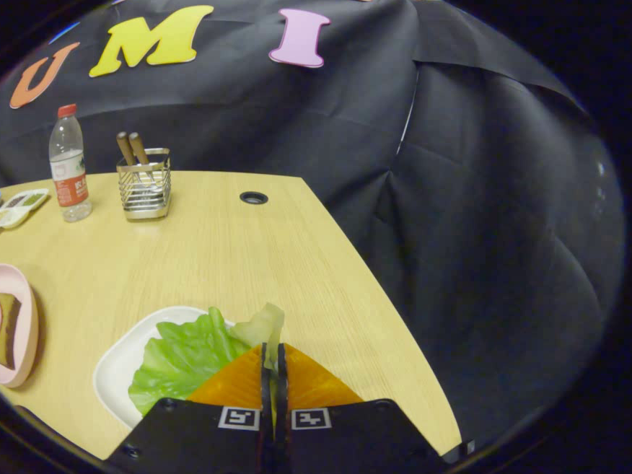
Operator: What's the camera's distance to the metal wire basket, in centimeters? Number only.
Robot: 31.4
